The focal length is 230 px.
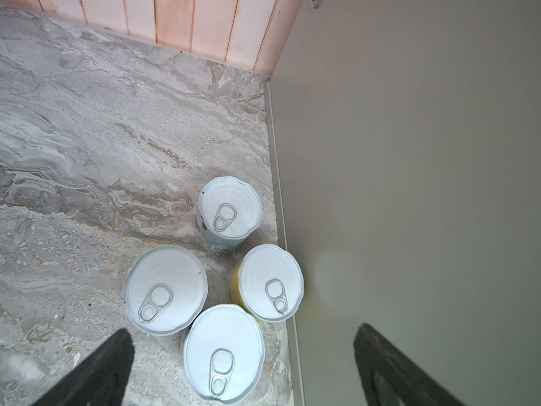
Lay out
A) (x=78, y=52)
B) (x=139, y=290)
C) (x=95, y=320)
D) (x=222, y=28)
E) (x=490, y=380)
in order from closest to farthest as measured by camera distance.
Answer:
(x=490, y=380) → (x=139, y=290) → (x=95, y=320) → (x=78, y=52) → (x=222, y=28)

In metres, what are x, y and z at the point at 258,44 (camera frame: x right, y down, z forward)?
(-0.027, -0.296, 0.464)

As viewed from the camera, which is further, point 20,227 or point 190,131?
point 190,131

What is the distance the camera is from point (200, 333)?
0.647ft

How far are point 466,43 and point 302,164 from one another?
173 mm

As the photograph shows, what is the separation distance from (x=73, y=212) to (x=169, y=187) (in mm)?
114

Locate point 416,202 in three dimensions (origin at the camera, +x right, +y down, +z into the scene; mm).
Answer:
(93, 0, 160)

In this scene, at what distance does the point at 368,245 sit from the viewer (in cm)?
19.3

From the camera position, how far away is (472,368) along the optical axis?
0.126 meters

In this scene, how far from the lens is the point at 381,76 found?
0.641 feet

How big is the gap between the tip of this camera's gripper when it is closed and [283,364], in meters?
0.221

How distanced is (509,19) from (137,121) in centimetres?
37.1

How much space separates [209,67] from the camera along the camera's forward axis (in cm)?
42.7

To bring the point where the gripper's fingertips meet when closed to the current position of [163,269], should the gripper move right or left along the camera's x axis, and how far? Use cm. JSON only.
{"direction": "left", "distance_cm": 9.0}

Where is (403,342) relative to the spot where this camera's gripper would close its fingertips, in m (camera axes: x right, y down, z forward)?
(0.099, 0.032, 0.068)

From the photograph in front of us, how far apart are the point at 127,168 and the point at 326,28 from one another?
11.58 inches

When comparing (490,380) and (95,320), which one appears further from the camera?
(95,320)

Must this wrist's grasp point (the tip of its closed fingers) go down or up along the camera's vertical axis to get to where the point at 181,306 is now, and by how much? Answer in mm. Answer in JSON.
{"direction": "down", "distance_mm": 36}

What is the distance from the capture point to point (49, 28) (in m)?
0.328

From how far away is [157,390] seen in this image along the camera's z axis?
212 millimetres

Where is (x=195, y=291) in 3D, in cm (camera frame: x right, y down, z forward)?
(-7.2, 8.0, 20.9)

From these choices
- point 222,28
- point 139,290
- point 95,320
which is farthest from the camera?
point 222,28

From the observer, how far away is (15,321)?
0.187m

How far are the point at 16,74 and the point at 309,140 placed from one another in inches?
16.21

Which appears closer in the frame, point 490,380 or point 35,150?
point 490,380

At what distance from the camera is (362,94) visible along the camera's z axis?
213 millimetres

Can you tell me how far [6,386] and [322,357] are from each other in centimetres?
29.1
